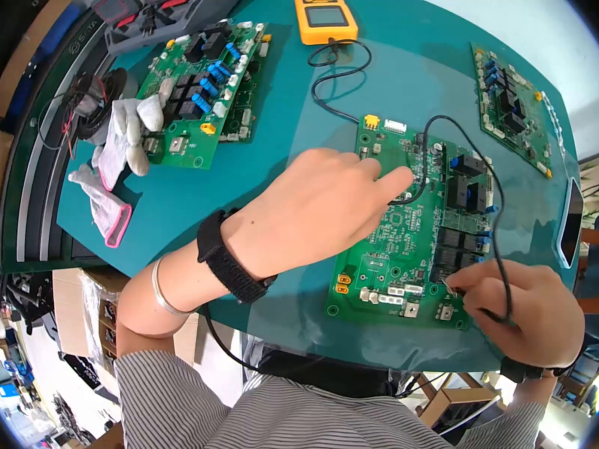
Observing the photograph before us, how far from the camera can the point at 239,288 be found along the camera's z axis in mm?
145

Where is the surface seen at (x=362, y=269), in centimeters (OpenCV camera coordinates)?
(5.9, 4.3, 20.8)

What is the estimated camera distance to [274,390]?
9.84 inches

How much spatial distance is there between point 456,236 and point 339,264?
12.1cm

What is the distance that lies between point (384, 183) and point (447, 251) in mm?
103

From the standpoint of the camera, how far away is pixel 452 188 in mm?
196

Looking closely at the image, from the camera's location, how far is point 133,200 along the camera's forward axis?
0.239 m

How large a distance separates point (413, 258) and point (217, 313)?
0.210 metres

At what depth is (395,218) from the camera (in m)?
0.208

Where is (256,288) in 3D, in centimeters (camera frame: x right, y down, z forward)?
(-2.9, 4.2, 14.7)

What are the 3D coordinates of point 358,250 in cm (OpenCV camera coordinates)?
(5.5, 2.5, 20.9)

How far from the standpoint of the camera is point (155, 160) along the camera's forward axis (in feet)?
0.679

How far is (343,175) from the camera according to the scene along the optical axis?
15.1 cm

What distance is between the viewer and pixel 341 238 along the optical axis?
0.160 metres

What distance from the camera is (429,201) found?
206 mm
